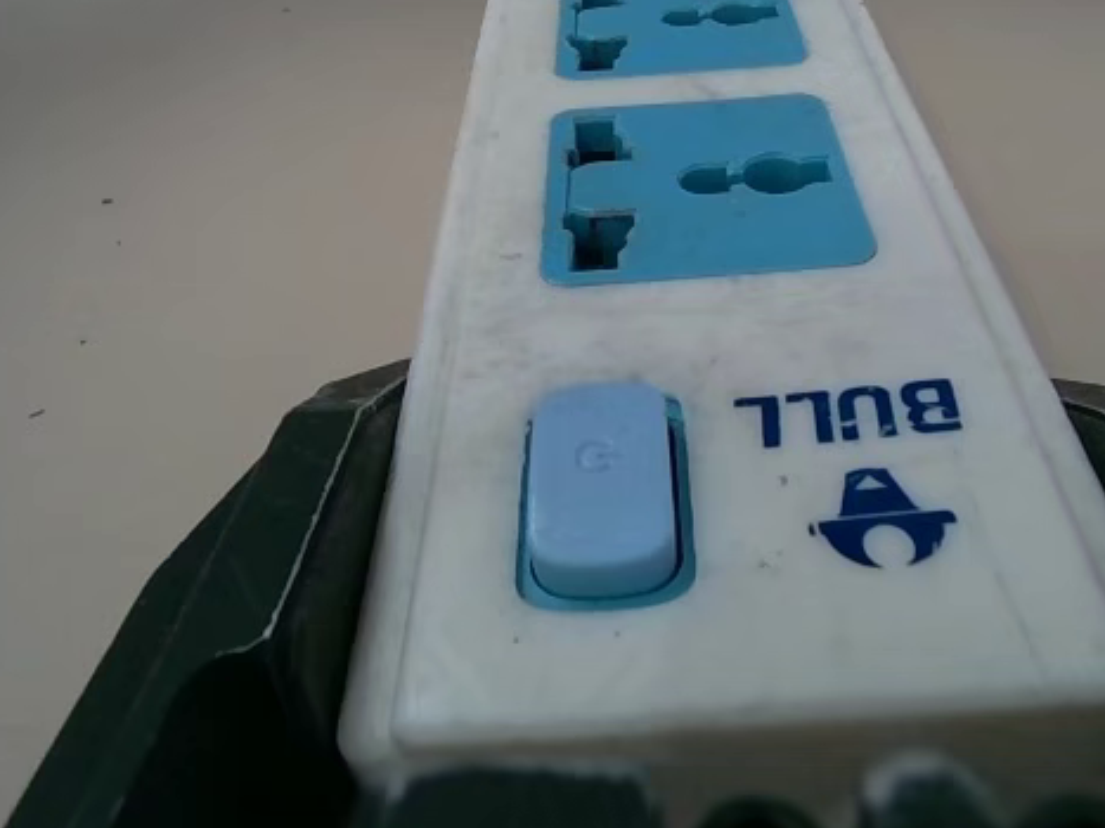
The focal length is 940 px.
From the gripper camera's point of view, where exactly is the pale blue switch? Please answer with x, y, z in centimeters using the axes x right, y down, z forward. (-0.3, 1.3, 6.8)
What is the 3D position of the power strip relative to the camera, given as x, y, z in centimeters with axes x right, y down, z forward? (0.8, 1.6, 6.9)
